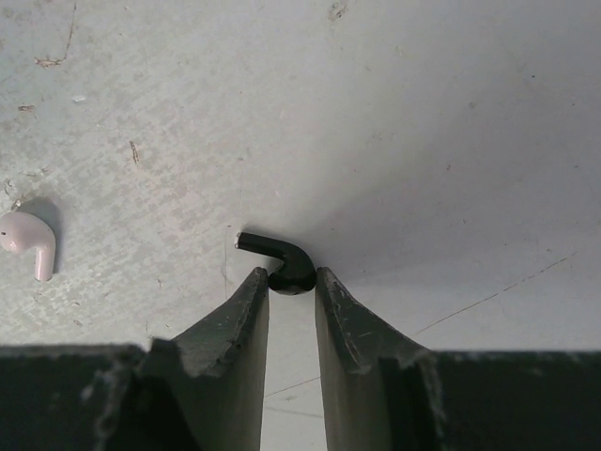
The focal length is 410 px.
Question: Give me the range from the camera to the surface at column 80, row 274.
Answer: 0.161 meters

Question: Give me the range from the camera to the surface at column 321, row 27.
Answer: 0.111 meters

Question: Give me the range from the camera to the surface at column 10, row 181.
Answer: 0.143 meters

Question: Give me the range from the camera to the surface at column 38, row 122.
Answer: 0.131 meters

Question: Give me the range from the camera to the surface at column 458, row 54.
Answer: 0.111 meters

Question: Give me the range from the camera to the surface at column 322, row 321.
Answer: 0.133 meters

